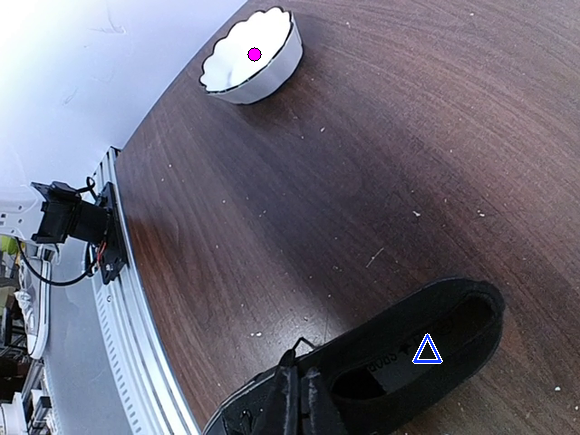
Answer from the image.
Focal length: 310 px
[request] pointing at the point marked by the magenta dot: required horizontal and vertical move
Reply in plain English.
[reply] Move the gripper 2.2 in to the left and 5.3 in up.
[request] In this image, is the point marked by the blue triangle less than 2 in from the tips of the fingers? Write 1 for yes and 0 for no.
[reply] 0
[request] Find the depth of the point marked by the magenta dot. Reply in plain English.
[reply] That's 14.3 in.
